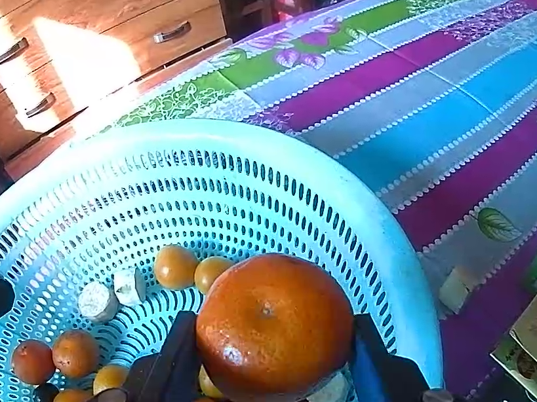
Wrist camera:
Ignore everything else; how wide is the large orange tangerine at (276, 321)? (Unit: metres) That'd be about 0.044 metres.
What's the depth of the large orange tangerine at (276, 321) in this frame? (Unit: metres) That's 0.102 metres.
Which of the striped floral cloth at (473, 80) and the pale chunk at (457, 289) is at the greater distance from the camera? the striped floral cloth
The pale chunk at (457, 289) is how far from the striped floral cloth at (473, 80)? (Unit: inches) Straight line: 13.0 inches.
